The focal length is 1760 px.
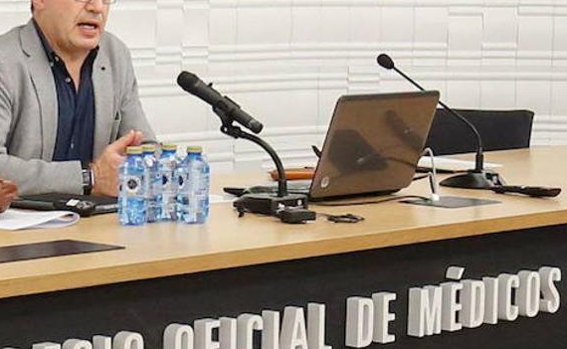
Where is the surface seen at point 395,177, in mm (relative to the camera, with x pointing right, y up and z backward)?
(278, -8, -4422)

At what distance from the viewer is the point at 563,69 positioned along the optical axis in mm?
7587

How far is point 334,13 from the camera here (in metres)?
6.97

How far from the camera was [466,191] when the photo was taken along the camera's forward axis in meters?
4.64

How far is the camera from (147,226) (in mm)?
3841

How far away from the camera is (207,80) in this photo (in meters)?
6.57

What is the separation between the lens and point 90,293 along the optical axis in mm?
3276

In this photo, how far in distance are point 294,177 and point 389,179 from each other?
348 millimetres

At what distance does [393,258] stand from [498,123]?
2216mm

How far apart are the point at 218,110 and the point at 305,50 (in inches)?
117

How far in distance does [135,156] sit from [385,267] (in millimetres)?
602

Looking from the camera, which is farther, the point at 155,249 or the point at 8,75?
the point at 8,75

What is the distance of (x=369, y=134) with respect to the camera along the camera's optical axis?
13.9 ft

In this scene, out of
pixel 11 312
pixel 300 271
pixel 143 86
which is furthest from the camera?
pixel 143 86

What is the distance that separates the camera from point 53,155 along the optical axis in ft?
15.7

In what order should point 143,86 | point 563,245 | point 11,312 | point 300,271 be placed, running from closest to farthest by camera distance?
point 11,312 < point 300,271 < point 563,245 < point 143,86

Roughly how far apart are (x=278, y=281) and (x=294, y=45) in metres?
3.27

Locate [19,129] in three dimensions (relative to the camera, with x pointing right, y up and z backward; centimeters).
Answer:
(-71, 12, -470)

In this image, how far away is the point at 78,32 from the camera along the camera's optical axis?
15.3 feet

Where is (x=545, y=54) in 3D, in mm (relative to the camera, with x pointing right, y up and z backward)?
(1105, 508, -7555)

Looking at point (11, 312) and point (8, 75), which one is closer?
point (11, 312)

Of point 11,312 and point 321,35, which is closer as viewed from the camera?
point 11,312

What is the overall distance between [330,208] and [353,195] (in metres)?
0.15
